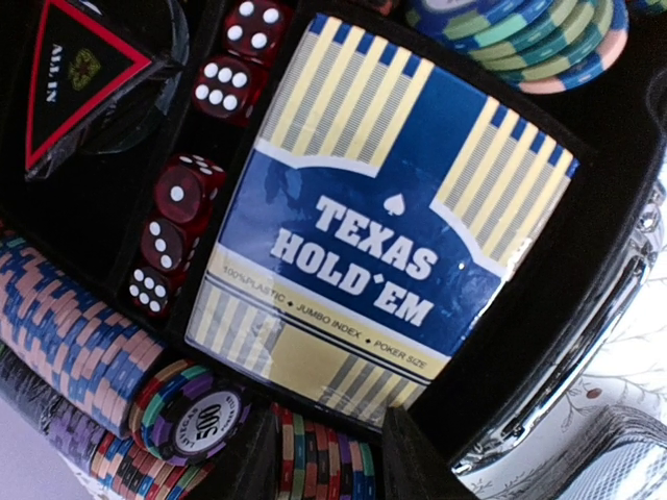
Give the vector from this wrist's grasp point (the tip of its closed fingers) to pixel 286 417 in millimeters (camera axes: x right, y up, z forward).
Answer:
(-13, 1, 2)

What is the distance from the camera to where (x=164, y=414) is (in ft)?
0.285

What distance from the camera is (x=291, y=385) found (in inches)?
3.66

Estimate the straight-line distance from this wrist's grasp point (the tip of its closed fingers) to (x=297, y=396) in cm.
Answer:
1.3

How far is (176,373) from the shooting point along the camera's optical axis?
94 millimetres

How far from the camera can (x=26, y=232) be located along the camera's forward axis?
0.096 metres

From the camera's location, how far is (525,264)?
73 mm

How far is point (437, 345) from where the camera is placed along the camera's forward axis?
0.271 ft

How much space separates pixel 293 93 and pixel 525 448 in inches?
6.33

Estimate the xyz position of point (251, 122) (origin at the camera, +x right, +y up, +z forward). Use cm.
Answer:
(-1.8, 2.8, 7.7)

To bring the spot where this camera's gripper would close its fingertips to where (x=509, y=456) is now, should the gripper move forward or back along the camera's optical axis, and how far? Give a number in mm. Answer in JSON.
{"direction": "forward", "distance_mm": 30}

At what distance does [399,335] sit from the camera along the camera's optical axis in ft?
0.275

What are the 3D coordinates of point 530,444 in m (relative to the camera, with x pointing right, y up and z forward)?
(0.087, -0.086, 0.120)

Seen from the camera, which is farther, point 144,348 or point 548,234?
point 144,348

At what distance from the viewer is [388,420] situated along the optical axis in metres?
0.088

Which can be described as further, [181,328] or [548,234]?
[181,328]

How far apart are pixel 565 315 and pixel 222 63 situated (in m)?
0.101

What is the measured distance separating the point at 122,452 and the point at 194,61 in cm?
13.0

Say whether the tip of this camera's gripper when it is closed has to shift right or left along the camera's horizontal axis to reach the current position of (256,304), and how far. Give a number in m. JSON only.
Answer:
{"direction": "left", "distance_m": 0.019}

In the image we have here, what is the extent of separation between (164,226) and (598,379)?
168 millimetres

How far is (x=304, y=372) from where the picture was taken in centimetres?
9.1

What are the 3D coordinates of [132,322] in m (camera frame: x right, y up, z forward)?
(-0.062, -0.024, 0.098)

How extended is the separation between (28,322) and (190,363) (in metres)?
0.056
